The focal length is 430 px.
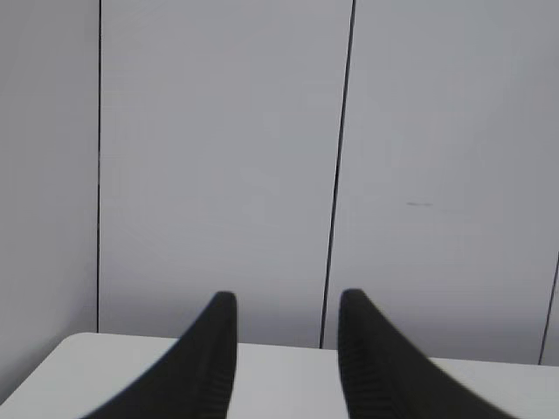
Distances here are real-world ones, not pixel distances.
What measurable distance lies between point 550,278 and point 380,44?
0.49 metres

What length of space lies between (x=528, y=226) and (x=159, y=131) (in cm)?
64.0

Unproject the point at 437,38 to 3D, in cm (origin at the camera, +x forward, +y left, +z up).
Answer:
(68.0, -24.8, 24.6)

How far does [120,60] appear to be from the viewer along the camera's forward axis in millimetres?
711

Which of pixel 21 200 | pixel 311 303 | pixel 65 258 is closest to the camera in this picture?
pixel 21 200

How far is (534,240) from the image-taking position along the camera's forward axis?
730 mm

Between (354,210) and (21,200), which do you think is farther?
(354,210)

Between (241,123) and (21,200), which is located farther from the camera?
(241,123)

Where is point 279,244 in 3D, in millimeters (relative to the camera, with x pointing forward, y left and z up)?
(751, 1, -87)

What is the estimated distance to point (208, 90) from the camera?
70.8 centimetres

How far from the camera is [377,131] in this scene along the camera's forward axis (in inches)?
27.88

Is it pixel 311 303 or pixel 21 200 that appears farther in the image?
pixel 311 303

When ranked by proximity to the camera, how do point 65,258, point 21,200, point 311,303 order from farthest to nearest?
point 311,303, point 65,258, point 21,200

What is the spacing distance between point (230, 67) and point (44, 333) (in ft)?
1.65

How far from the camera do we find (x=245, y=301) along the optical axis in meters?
0.78

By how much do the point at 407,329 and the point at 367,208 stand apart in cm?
23.5

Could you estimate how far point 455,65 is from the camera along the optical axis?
0.69m

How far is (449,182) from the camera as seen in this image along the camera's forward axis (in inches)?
28.29

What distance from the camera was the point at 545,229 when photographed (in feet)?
2.38

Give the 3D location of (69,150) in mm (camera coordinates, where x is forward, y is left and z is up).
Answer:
(666, 323, 69)

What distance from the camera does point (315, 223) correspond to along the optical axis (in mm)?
741

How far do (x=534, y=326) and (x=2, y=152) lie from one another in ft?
2.83

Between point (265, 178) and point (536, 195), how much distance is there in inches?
17.72
